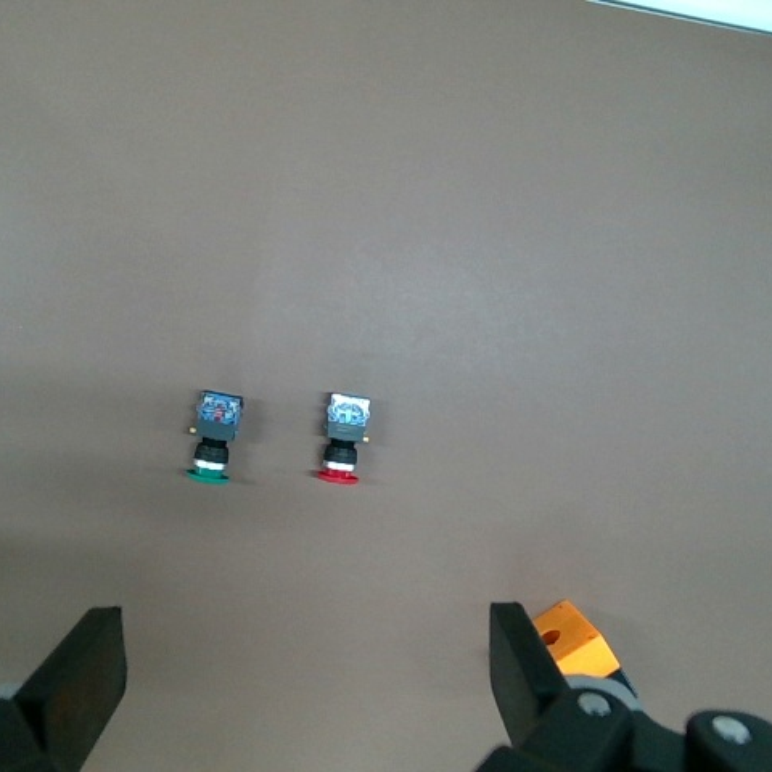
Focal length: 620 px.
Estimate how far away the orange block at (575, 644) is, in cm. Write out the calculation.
True size ≈ 7.2 cm
Edge pixels: (552, 609), (596, 676)
Size in the image = √((596 − 552)² + (676 − 609)²) = 80 px
Distance from the camera = focal length × true size / size in the image = 620 × 7.2 / 80 = 55.8 cm
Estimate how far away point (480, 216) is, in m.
0.56
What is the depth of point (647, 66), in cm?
55.1
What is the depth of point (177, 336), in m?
0.55
